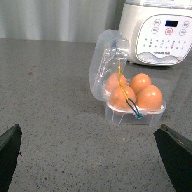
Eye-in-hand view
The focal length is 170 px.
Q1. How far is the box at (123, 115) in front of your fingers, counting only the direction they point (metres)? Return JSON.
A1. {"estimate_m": 0.132}

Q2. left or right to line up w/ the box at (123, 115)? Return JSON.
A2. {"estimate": "right"}

